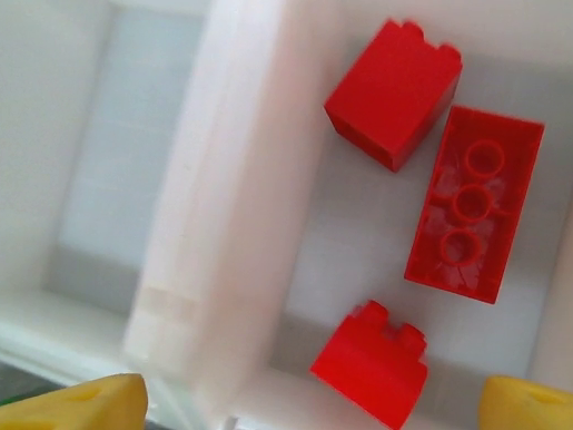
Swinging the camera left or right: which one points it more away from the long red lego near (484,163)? left
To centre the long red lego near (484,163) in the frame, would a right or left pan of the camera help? right
